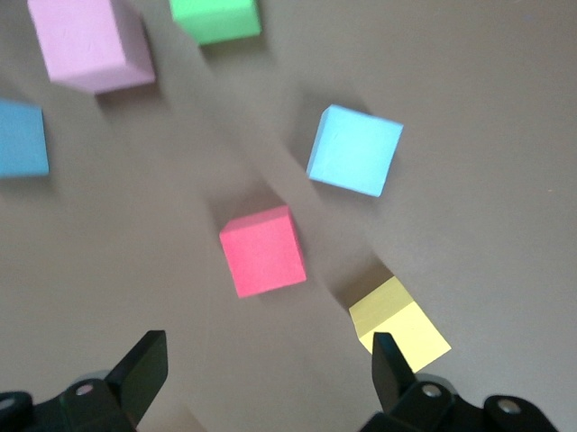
Suppose the image is rotated so its left edge becomes the top edge. Would the yellow block at column 388, row 310 be above or below the green cube at column 213, row 22?
[A] above
[B] below
B
Gripper yanks the green cube at column 213, row 22 sideways, camera view: which way does it go, right or left?
[A] left
[B] right
B
Suppose the picture is rotated 270 degrees clockwise. Is the yellow block at column 388, row 310 then in the bottom or top half?
[A] bottom
[B] top
B
Suppose the image is a map with north at the top. Is the yellow block at column 388, row 310 north of the green cube at column 213, row 22?
[A] yes
[B] no
B
In a per-half count of items, which half's total, right or left, does the pink cube at column 93, row 40 not add to?
[A] left
[B] right
B
